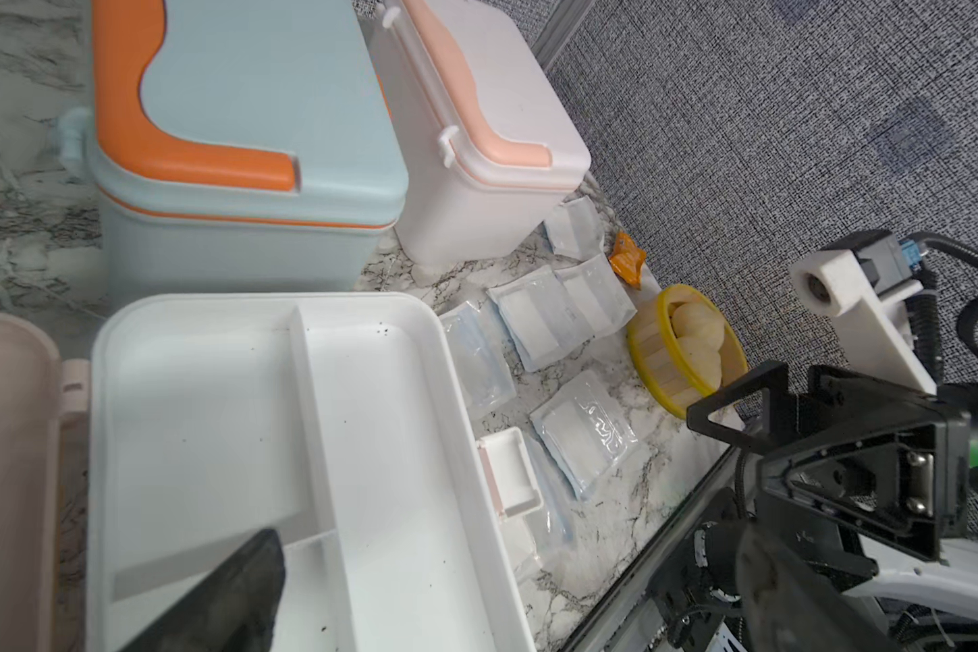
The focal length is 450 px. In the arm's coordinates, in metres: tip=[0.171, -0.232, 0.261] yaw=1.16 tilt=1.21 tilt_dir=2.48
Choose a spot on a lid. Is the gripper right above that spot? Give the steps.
Lid: pixel (241, 112)
Where the gripper would land: (312, 607)
Offset right in the image ≈ -0.096 m
Offset up in the image ≈ 0.191 m
Image right, in the arm's axes = (cos(yaw), sin(yaw)) = (cos(1.16), sin(1.16)) = (0.399, 0.917)
Image up, in the arm's axes = (-sin(yaw), cos(yaw)) = (-0.917, 0.399)
Move = offset right · image right + offset up · image up = -0.096 · (0.399, 0.917) + 0.191 · (-0.917, 0.399) = (-0.213, -0.012) m
Goal = tip + move = (0.171, -0.232) + (-0.213, -0.012) = (-0.042, -0.244) m
Length of the move = √((-0.213)² + (-0.012)²) = 0.213 m
Lined up (within 0.02 m)? 0.213 ≥ 0.02, so no
